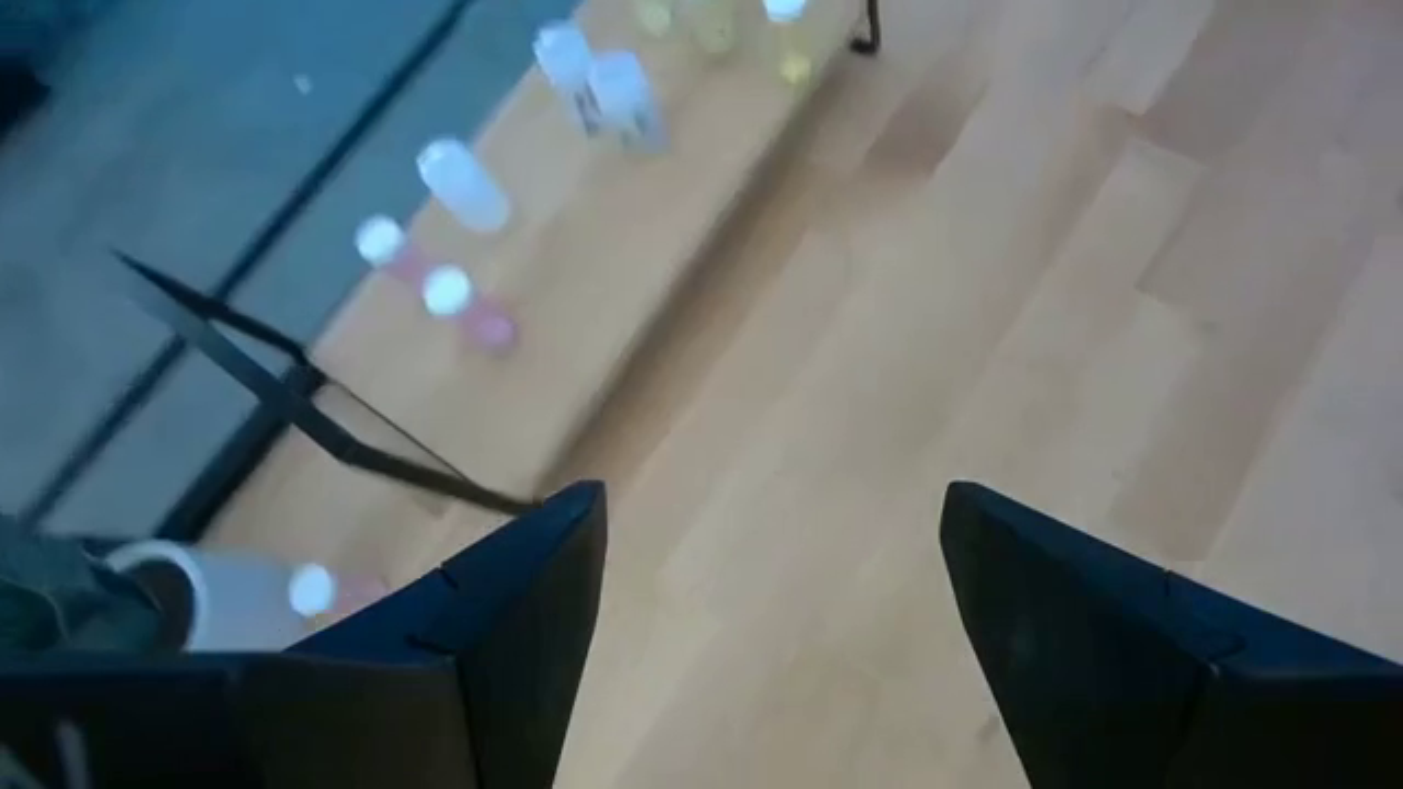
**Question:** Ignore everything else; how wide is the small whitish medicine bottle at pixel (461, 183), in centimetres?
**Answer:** The small whitish medicine bottle at pixel (461, 183): about 3.4 centimetres.

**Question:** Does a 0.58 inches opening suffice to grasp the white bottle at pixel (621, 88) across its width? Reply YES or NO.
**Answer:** NO.

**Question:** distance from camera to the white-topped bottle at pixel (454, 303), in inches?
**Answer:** I'd estimate 15.2 inches.

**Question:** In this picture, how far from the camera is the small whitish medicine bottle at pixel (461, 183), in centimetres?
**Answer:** Depth: 42.7 centimetres.

